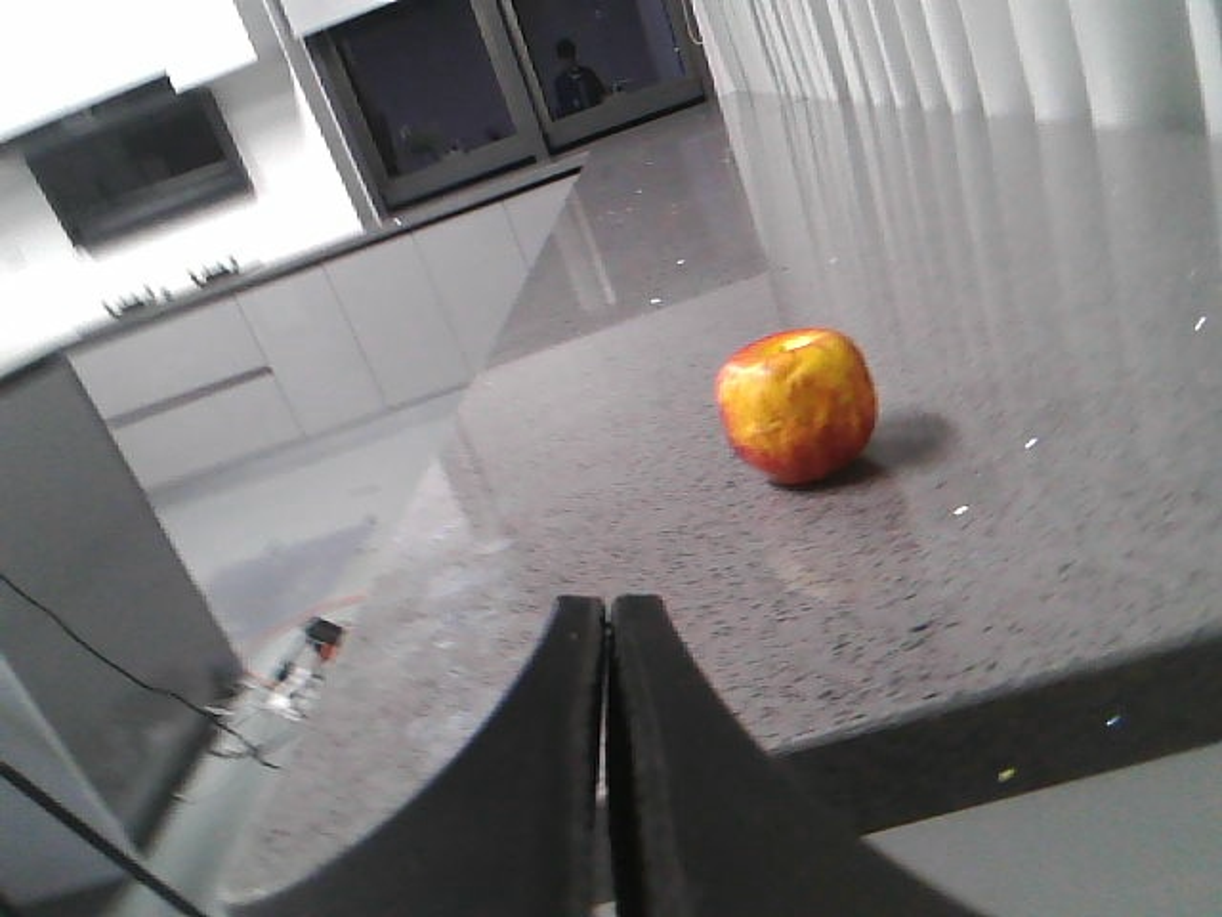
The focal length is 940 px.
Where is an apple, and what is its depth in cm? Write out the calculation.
Position in the image: (795, 392)
Edge pixels: (728, 433), (869, 377)
Apparent size = sqrt((869 - 728)^2 + (433 - 377)^2) = 152 px
Actual size ≈ 6.7 cm
Distance = focal length * actual size / apparent size = 940 * 6.7 / 152 = 41.4 cm
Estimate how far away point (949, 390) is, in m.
0.482
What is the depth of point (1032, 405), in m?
0.435
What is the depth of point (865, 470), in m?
0.431
